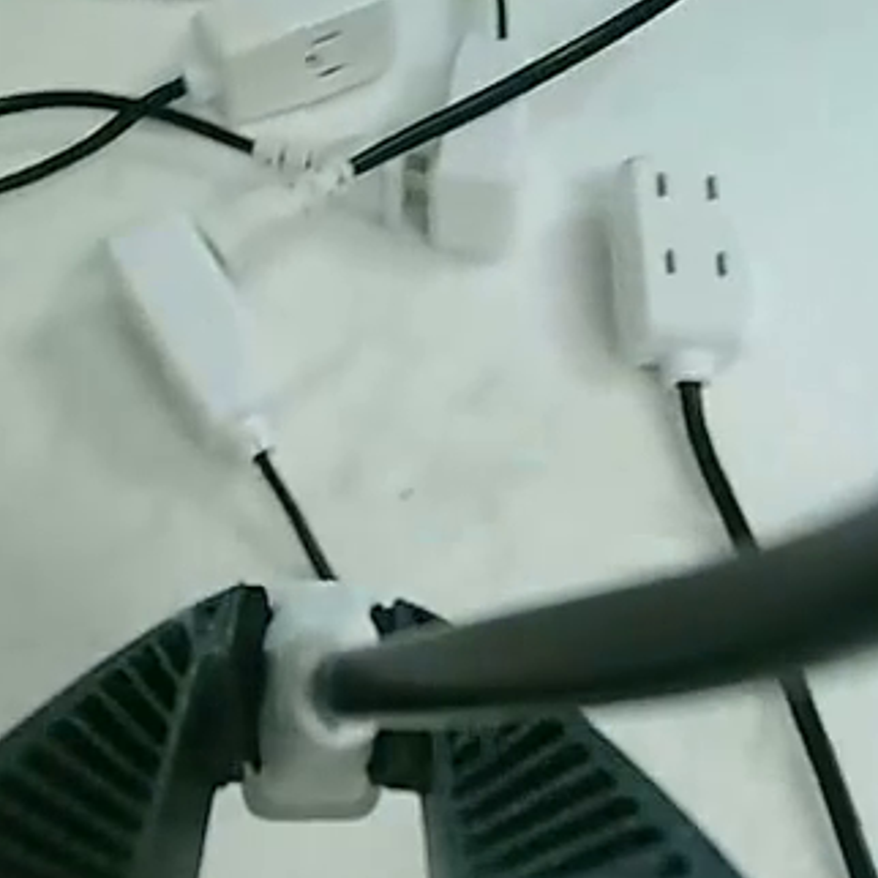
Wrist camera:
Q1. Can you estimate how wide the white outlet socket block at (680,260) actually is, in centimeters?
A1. Just about 2.9 cm.

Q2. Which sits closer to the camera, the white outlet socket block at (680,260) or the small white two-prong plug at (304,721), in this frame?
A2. The small white two-prong plug sits closer.

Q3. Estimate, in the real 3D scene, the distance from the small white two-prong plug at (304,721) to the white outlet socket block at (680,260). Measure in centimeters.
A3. 19.0 cm or so.

